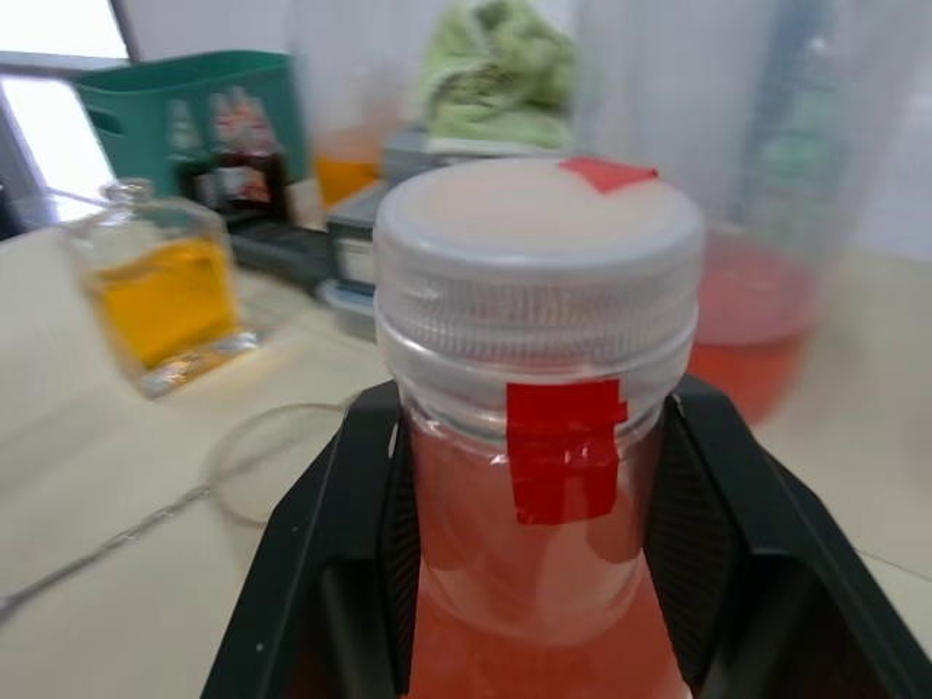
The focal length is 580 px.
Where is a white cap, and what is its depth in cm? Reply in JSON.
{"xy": [526, 275], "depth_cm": 5.5}
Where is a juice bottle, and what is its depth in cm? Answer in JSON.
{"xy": [535, 342], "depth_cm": 5.8}
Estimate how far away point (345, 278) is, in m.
0.462
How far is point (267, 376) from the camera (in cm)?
43.0
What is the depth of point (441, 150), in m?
0.409
